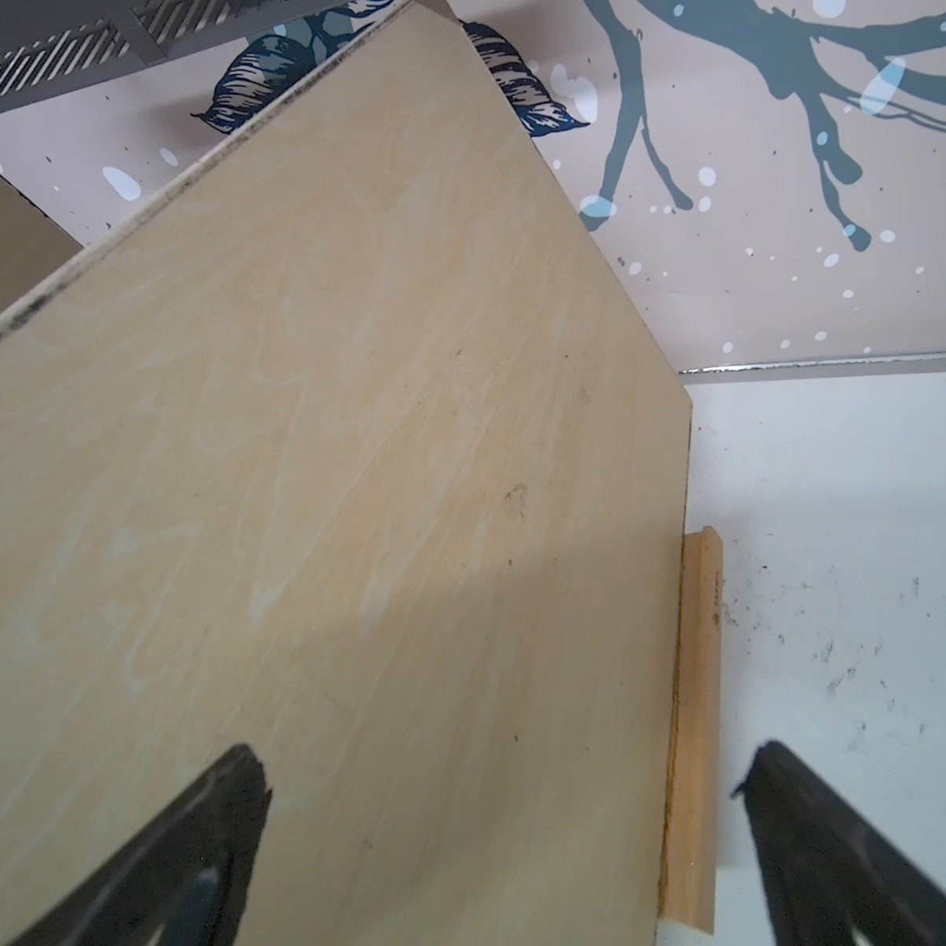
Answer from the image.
Prompt: Relative to the gripper, where exactly is the smooth plywood board at (x=286, y=504): left/right, above/below, ahead/behind? Report lengths in cm.
Response: I'd say 6.1 cm left, 1.5 cm up and 6.2 cm forward.

